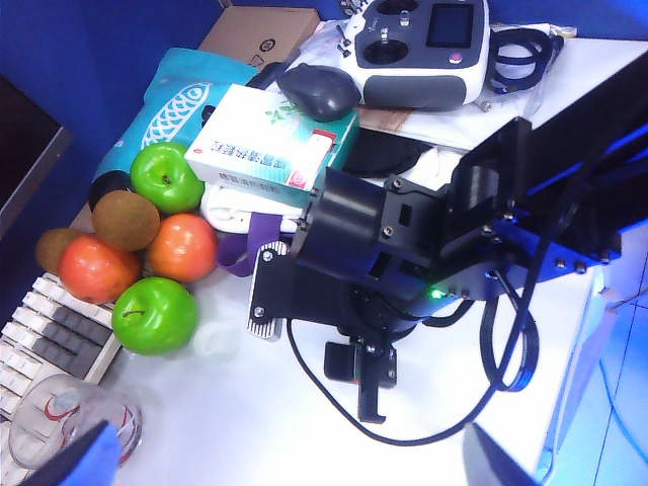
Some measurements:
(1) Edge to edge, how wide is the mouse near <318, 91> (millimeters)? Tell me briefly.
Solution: Measured across, the mouse near <318, 91> comes to 55 millimeters.
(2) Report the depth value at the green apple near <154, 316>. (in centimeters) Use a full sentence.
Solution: The camera is separated from the green apple near <154, 316> by 45.5 centimeters.
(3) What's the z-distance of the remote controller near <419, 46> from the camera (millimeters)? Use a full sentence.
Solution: The distance from the camera to the remote controller near <419, 46> is 470 millimeters.
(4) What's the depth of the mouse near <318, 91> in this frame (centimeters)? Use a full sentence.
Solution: The camera is separated from the mouse near <318, 91> by 43.9 centimeters.
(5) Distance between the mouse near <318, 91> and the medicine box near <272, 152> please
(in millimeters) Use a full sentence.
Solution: Taking depth into account, the mouse near <318, 91> and the medicine box near <272, 152> are 72 millimeters apart.
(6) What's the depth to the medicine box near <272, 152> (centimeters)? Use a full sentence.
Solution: In this image, the depth of the medicine box near <272, 152> is roughly 44.7 centimeters.
